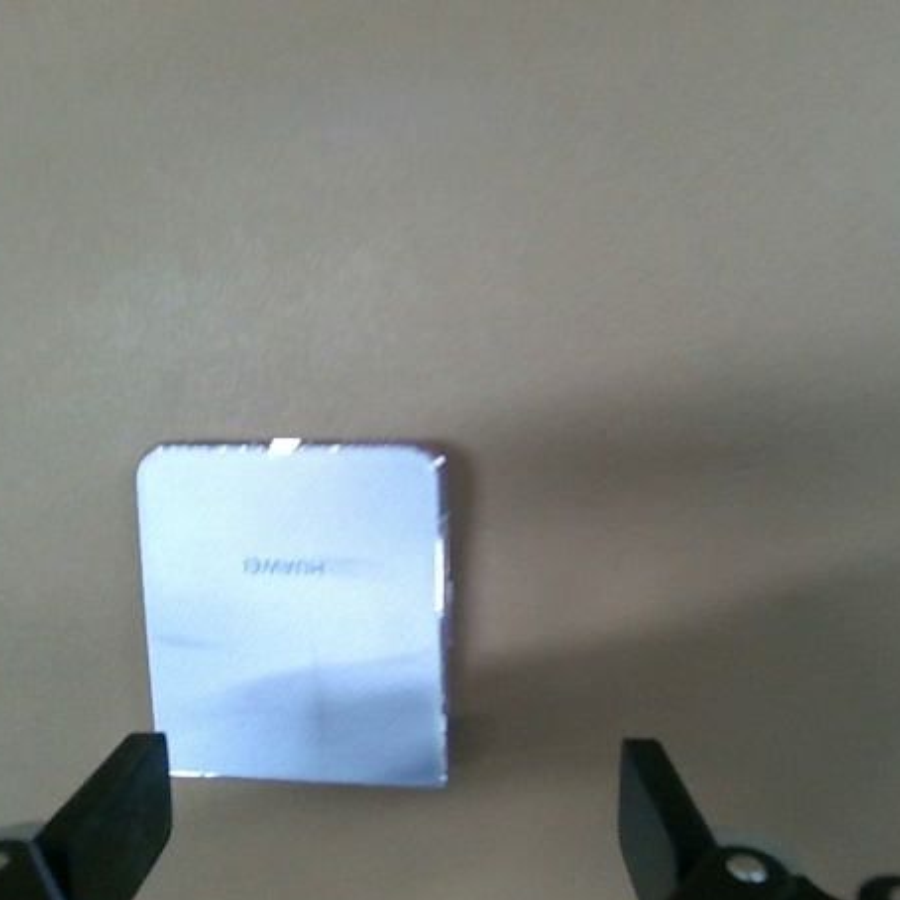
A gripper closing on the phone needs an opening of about 7.4 cm.
